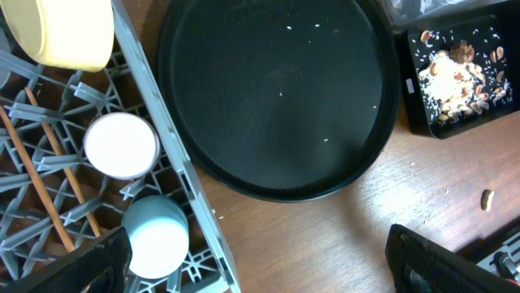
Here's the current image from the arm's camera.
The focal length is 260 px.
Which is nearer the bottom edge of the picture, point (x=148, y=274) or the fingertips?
point (x=148, y=274)

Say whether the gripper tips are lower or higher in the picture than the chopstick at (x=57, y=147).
lower

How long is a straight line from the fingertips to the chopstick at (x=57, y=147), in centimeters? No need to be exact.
31 centimeters

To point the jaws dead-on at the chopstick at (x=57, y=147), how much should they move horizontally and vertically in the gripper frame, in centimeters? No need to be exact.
23 centimeters to the left, 6 centimeters down

